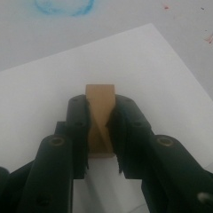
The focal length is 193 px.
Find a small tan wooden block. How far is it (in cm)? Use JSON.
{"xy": [100, 116], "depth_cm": 9.6}
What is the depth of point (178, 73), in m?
0.135
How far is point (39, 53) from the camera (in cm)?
13.4
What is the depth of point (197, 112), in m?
0.124
